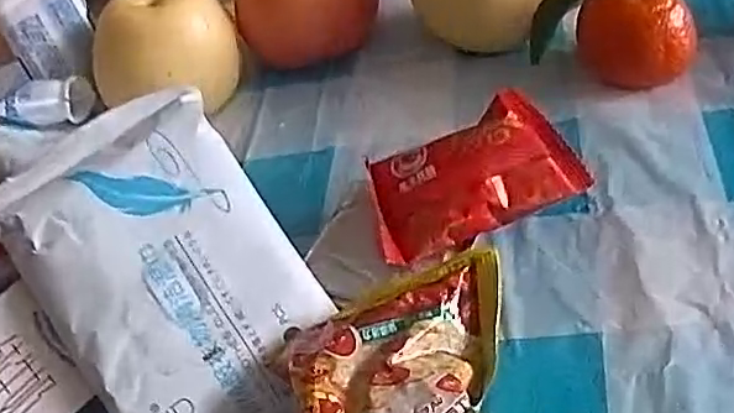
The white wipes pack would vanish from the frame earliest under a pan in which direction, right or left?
Right
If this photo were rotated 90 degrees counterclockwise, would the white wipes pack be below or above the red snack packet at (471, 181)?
Below
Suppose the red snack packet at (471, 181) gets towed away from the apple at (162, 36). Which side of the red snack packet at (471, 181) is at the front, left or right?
Right
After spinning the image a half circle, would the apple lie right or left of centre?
Right
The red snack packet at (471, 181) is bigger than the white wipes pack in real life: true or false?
False
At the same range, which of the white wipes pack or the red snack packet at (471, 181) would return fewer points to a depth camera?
The red snack packet
